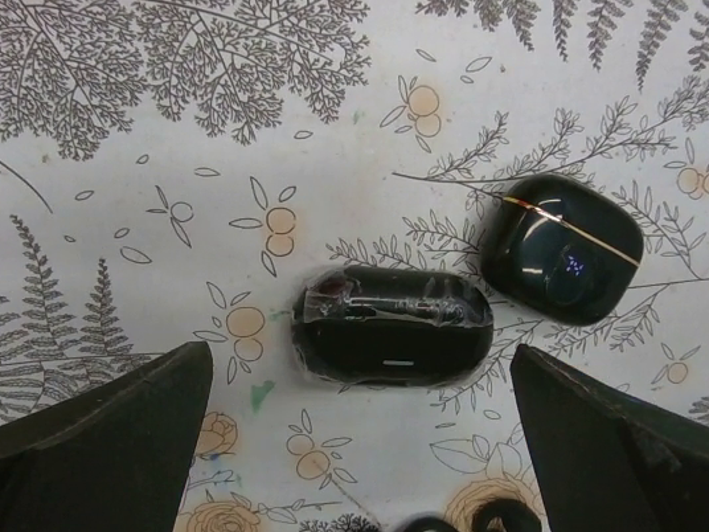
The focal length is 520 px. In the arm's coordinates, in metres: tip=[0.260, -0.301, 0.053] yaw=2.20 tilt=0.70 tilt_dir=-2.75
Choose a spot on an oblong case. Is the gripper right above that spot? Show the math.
Oblong case: at (393, 327)
Going straight down, the gripper lands at: (355, 348)
Gap right in the picture ~ 0.012 m
Gap up in the picture ~ 0.006 m
Picture right, in the arm's axes = (cos(yaw), sin(yaw)) = (cos(2.20), sin(2.20)) = (-0.589, 0.808)
Picture up, in the arm's axes = (-sin(yaw), cos(yaw)) = (-0.808, -0.589)
Move = gap right * picture right + gap up * picture up = 0.012 * (-0.589, 0.808) + 0.006 * (-0.808, -0.589) = (-0.012, 0.006) m
Goal = tip + move = (0.260, -0.301) + (-0.012, 0.006) = (0.248, -0.295) m
Length of the move = sqrt((-0.012)**2 + 0.006**2) = 0.013 m
Lined up (within 0.02 m)? 0.013 < 0.02, so yes
